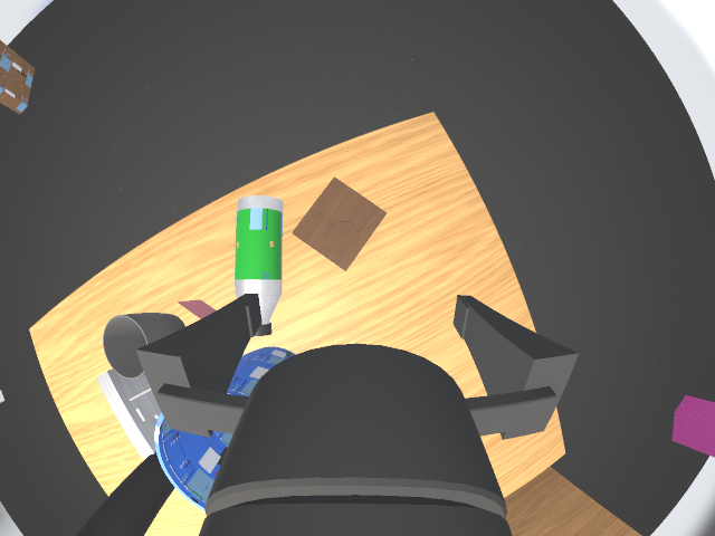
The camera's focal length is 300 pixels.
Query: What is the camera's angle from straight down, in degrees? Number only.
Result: 5
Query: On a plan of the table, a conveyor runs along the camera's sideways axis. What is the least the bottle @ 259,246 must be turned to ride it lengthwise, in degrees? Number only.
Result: 89
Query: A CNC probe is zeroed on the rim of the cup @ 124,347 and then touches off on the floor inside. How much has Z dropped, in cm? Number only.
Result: 10.5
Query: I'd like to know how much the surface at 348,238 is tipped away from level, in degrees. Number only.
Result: 0
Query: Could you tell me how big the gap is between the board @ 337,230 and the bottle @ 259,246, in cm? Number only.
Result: 1.4
